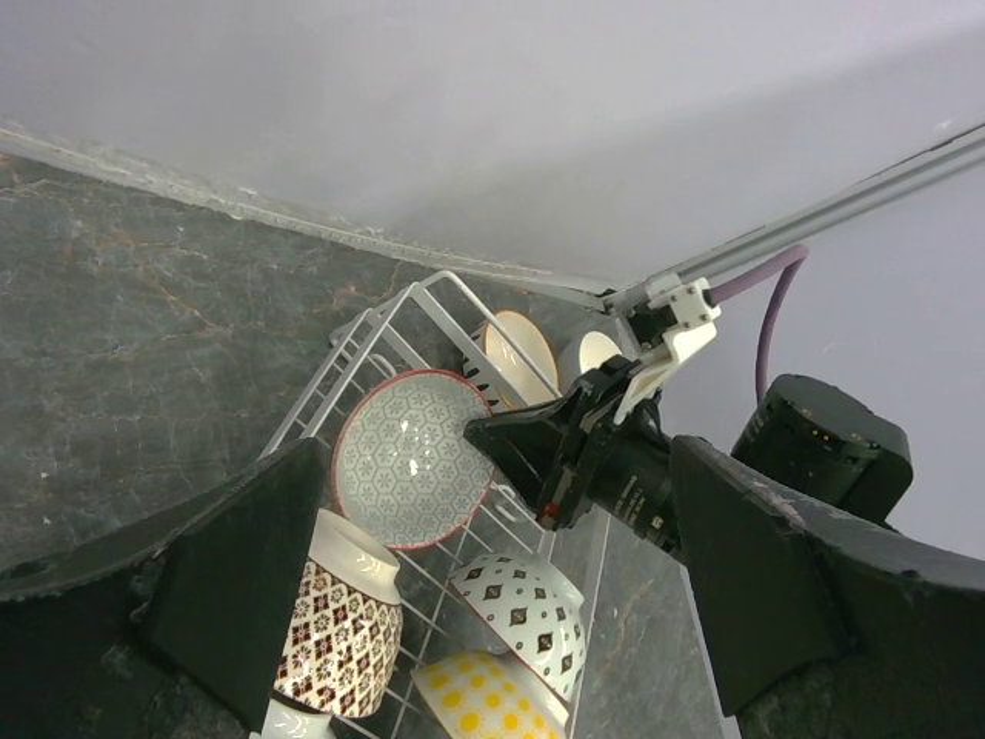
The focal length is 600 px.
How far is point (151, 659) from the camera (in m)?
0.077
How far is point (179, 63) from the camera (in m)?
0.319
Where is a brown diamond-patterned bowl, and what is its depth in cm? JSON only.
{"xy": [347, 622], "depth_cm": 26.8}
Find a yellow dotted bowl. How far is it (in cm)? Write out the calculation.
Position in the image: (484, 696)
Edges: (422, 695), (553, 695)
Size in pixels = 553 - 422 = 131 px
True size ~ 7.9 cm
Depth = focal length * true size / size in pixels = 600 * 7.9 / 131 = 36.2 cm
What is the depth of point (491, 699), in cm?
33.7
